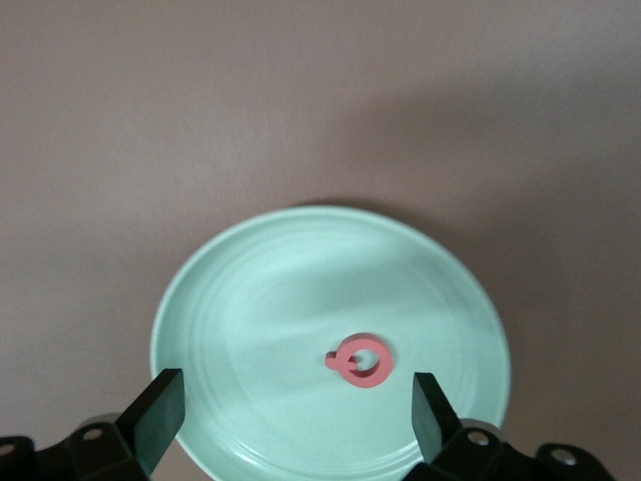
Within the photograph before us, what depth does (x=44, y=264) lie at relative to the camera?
246 mm

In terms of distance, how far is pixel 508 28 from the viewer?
7.37 inches

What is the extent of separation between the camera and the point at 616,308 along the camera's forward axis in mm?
217

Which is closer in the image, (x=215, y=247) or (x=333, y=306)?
(x=215, y=247)

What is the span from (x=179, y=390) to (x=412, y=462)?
0.165m

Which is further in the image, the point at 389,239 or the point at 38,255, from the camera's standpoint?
the point at 38,255

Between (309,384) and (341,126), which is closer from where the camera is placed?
(341,126)

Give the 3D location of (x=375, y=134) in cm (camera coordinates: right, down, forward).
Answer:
(2.7, -5.8, 20.6)

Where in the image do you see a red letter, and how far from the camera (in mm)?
(361, 361), 232 mm

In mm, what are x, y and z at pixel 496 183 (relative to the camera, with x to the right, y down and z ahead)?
(92, -33, 206)

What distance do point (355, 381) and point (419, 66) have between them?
0.178 m

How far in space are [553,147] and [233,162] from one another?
0.558 ft

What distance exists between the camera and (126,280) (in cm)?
24.3

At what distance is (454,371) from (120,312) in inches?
8.28

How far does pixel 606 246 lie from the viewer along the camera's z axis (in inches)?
8.22

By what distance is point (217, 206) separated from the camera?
0.738ft

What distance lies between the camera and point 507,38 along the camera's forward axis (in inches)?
7.42

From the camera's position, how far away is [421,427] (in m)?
0.136
